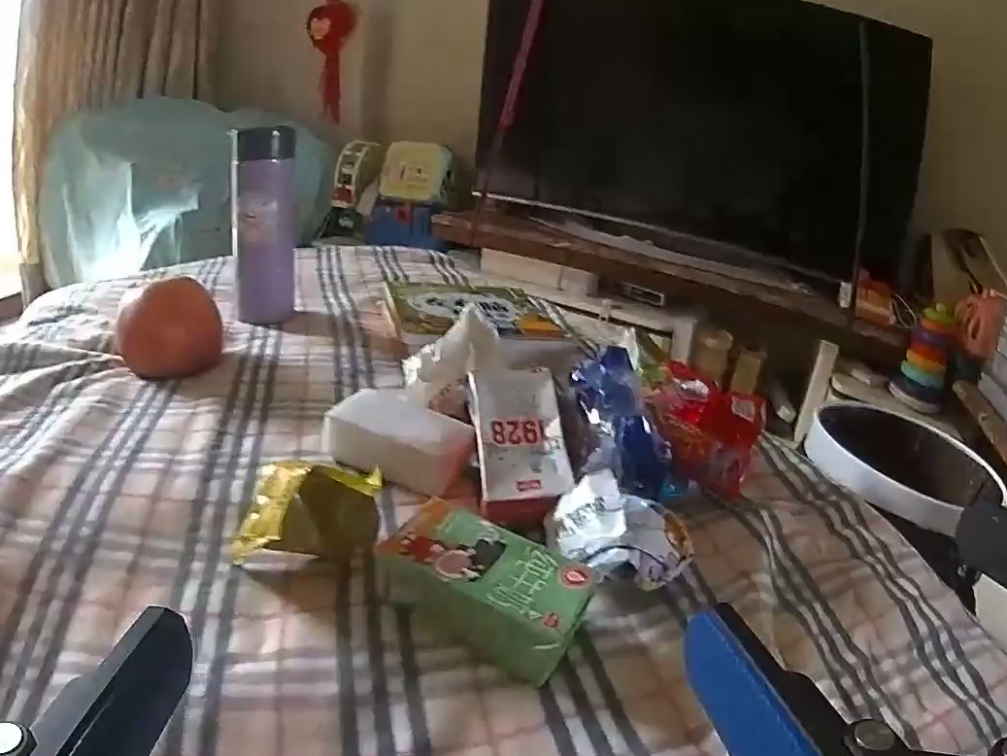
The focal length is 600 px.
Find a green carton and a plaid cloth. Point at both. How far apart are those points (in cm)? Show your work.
Green carton: at (490, 580), depth: about 23.8 cm
Plaid cloth: at (335, 745), depth: about 19.6 cm
Offset across the image: about 8.0 cm
Depth offset = 23.8 - 19.6 = 4.2 cm
Distance = sqrt(offset across the image^2 + depth offset^2) = sqrt(8.0^2 + 4.2^2) = 9.0 cm
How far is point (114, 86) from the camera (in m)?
1.874
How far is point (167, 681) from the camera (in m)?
0.092
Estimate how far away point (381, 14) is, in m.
1.717
